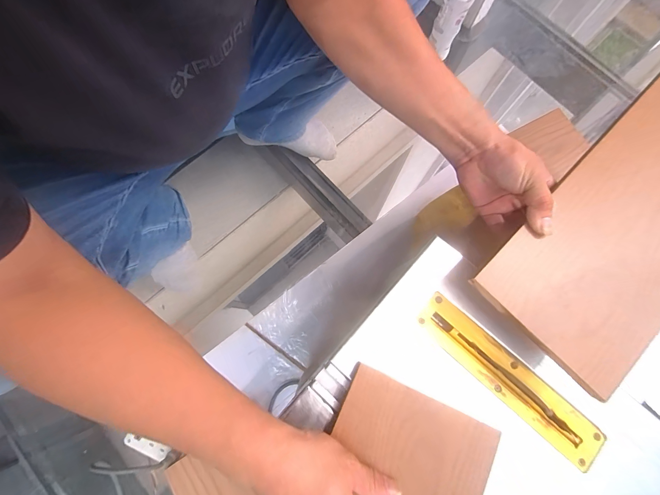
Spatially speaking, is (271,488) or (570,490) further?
(570,490)

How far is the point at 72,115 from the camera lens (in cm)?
20.7

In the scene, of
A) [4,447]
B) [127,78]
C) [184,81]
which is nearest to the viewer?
[127,78]

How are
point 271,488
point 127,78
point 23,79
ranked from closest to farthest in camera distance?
point 23,79, point 127,78, point 271,488

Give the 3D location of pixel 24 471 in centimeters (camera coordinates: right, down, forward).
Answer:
(-57.9, 42.4, 56.4)

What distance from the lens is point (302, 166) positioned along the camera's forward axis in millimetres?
713

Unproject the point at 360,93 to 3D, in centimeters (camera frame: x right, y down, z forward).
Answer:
(9.6, -47.9, 92.6)

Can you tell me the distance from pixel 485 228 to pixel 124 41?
1.482 feet

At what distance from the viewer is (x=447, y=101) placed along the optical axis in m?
0.33

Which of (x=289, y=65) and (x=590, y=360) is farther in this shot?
(x=289, y=65)

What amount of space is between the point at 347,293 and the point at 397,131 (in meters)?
0.81

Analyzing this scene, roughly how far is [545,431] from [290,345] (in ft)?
1.40

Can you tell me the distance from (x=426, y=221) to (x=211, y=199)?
630 mm

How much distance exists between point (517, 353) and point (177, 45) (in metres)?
0.46

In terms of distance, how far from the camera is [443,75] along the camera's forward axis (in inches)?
12.93

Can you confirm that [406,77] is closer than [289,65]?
Yes

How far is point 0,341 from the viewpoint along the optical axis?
20.9 centimetres

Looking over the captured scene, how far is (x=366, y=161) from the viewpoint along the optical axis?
117.7cm

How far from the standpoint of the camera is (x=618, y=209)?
731mm

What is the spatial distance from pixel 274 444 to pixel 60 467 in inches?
24.24

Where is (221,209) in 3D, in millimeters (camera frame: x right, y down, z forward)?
(-309, -107, 847)

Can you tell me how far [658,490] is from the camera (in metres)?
0.33

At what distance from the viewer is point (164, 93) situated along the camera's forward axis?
26.1 cm
